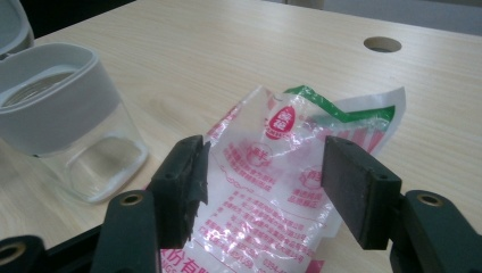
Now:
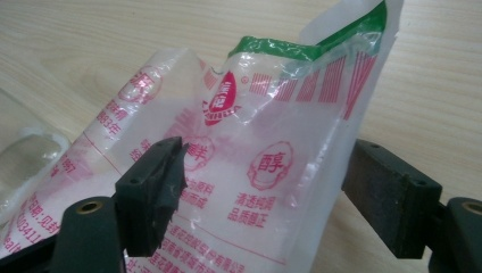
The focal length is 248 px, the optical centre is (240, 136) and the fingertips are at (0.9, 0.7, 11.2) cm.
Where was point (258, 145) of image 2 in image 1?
[306, 163]
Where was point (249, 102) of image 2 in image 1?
[300, 133]
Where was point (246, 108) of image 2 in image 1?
[297, 136]
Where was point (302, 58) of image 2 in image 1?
[338, 118]
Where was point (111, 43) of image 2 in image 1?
[173, 79]
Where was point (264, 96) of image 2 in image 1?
[310, 132]
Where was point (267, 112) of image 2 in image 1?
[311, 143]
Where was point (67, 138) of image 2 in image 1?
[146, 146]
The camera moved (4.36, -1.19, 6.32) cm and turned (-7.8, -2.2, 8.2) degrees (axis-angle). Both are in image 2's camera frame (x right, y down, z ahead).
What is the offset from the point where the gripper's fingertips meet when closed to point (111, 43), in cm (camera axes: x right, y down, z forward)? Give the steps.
In image 1: (173, 79)
Lens distortion: small
With the camera's turn undone = (173, 79) rotated by (7.8, 2.2, -8.2) degrees = (171, 53)
Disparity in x = 171 - 111 = 60 px
Pixels from centre = 171 - 240 = -69 px
Depth = (focal length * move right - pixels from centre * move ahead) / disparity = (248 * 4.36 - (-69) * 6.32) / 60 = (1081.28 - (-436.08)) / 60 = 1517.36 / 60 = 25.3 cm
Right of the camera = (x - centre x) * depth / focal length = (111 - 240) * 25.3 / 248 = -13.2 cm
Down from the camera = (y - centre y) * depth / focal length = (43 - 136) * 25.3 / 248 = -9.5 cm
Offset = (right, down, depth) - fingertips = (-13.2, -9.5, 25.3) - (0.9, 0.7, 11.2) = (-14.1, -10.2, 14.1) cm
Is that point where the fingertips would close? no
